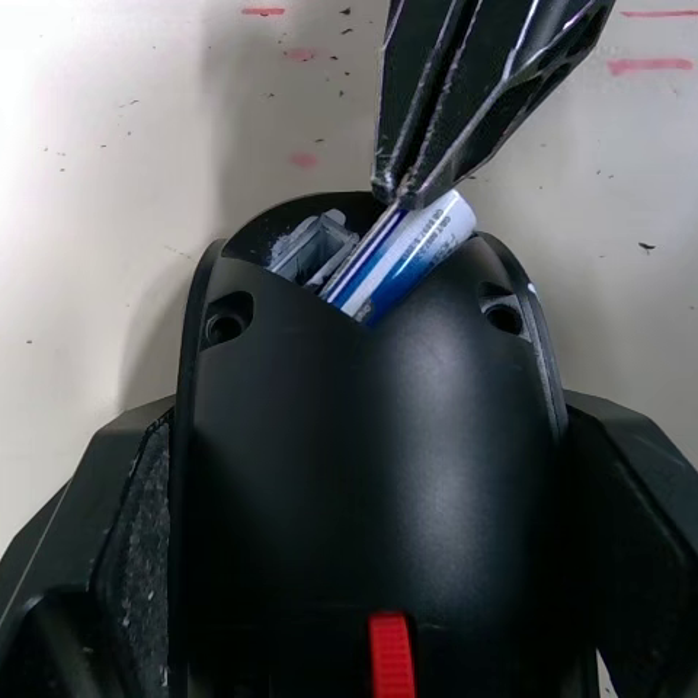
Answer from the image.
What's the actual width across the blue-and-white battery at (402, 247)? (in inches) 0.4 in
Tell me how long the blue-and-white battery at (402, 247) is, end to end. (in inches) 1.0 in
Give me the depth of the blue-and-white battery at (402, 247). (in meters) 0.084 m
